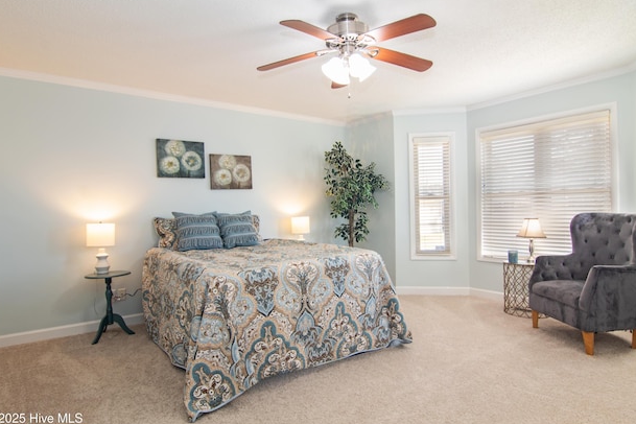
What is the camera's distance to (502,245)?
4539mm

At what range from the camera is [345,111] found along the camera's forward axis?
501cm

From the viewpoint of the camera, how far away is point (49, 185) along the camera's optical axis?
3529 millimetres

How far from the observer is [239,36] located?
278 cm

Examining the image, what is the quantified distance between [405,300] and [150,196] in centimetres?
323

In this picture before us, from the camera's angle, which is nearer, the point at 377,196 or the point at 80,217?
the point at 80,217

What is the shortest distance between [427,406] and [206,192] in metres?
3.29

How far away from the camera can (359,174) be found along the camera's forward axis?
16.5ft

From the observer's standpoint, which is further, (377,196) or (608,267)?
(377,196)

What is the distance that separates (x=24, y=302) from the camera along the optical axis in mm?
3424

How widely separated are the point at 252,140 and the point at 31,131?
2248 millimetres

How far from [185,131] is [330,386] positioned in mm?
3213

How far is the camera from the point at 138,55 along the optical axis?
3.12 meters

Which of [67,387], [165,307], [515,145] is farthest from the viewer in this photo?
[515,145]

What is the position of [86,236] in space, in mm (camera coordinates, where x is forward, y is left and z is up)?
(3607, 2237, -237)

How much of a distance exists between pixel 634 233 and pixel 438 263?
7.33 feet

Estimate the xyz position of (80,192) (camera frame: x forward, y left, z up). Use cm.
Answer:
(367, 232, 19)

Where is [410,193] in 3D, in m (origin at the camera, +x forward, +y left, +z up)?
(4.98, -1.25, 0.25)

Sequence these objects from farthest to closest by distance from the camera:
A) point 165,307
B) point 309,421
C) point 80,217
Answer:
point 80,217 → point 165,307 → point 309,421

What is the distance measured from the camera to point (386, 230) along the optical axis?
514cm

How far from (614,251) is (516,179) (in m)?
1.40

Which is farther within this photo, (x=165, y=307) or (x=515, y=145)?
(x=515, y=145)

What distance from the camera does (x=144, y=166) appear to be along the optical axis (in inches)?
158
